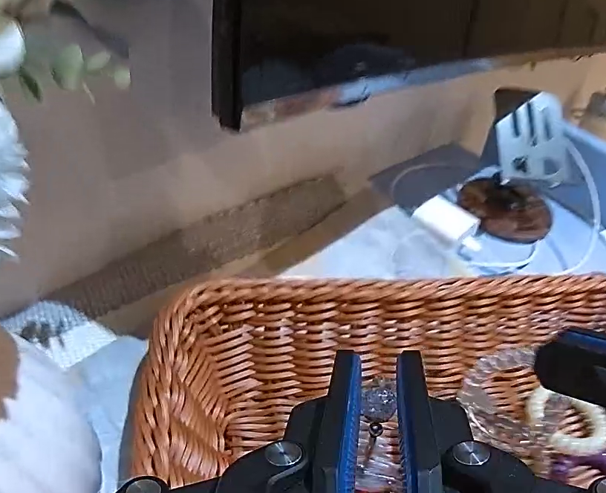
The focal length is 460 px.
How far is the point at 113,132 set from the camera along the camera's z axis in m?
0.239

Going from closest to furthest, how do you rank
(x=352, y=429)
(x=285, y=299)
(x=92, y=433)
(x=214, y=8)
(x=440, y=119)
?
(x=352, y=429)
(x=214, y=8)
(x=92, y=433)
(x=285, y=299)
(x=440, y=119)

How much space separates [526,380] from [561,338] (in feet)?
0.448

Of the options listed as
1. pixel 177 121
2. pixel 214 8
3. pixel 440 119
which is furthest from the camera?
pixel 440 119

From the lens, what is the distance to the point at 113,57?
0.696 feet

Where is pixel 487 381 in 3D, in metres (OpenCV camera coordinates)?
(0.109, 0.082, 0.250)

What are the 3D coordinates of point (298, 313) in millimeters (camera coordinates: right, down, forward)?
(-3, 34, 234)

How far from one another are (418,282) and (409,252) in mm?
100

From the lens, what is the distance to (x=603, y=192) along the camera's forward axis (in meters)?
0.383

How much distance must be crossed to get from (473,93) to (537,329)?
316 millimetres

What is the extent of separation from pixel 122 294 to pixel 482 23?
0.265m

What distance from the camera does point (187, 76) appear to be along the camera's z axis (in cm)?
25.0

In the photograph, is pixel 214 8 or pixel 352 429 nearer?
pixel 352 429

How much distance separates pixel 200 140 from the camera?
284mm

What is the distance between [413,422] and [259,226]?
0.256 meters

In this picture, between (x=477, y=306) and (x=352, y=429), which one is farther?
(x=477, y=306)

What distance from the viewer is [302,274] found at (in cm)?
31.7

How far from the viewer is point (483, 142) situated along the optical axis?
546 millimetres

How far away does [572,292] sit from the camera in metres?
0.243

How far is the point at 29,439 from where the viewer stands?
0.437 ft

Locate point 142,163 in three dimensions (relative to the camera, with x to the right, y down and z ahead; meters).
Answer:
(-0.099, -0.049, 0.265)

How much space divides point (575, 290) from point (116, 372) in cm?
27.8
